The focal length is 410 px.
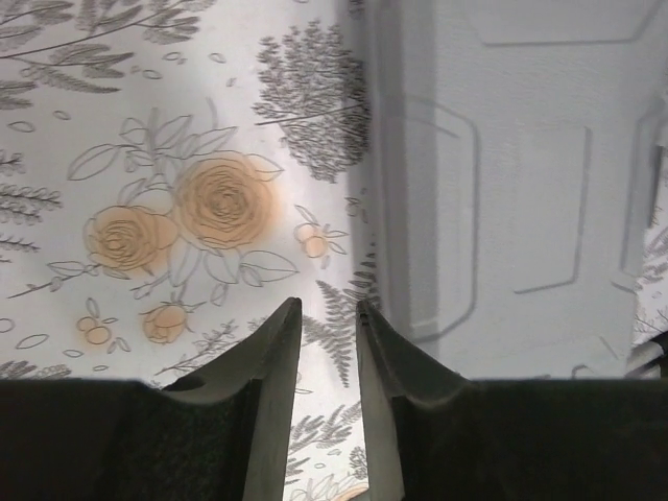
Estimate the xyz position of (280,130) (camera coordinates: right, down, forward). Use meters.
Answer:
(-0.023, -0.051, 0.167)

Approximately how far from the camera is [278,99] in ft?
0.539

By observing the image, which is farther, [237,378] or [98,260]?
[98,260]

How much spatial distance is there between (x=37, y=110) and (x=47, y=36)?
0.081ft

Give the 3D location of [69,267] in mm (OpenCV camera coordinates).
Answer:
(-103, 5, 155)

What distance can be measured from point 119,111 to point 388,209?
0.351ft

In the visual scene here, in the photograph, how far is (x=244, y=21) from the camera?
15.3cm

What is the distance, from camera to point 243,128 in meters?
0.163

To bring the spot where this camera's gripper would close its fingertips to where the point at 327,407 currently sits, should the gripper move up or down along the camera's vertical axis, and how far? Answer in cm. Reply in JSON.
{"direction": "down", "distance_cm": 6.0}

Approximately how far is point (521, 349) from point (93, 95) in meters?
0.194

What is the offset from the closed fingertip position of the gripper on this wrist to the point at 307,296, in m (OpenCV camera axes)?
(-0.010, 0.001, 0.041)

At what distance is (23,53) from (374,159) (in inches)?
5.26

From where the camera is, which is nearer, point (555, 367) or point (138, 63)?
point (138, 63)

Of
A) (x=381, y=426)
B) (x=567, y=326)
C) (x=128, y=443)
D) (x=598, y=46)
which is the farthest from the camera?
(x=567, y=326)

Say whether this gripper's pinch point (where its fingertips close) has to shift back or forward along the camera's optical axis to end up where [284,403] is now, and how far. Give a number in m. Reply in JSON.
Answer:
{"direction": "back", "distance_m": 0.048}

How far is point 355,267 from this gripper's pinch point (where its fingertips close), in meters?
0.049

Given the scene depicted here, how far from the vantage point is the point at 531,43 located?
13.7 cm

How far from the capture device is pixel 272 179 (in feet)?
0.563

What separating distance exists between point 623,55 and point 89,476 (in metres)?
0.193

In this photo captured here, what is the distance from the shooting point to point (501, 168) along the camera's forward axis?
14.7 cm

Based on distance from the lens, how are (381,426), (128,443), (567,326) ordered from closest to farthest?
(128,443) < (381,426) < (567,326)

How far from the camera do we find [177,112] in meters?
0.154

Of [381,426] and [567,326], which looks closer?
[381,426]

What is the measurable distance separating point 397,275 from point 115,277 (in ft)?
0.369

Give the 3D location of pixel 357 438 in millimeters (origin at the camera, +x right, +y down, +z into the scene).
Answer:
(12, 100, 221)

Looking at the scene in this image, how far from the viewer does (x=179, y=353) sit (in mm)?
177

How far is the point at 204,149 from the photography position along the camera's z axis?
0.160 m
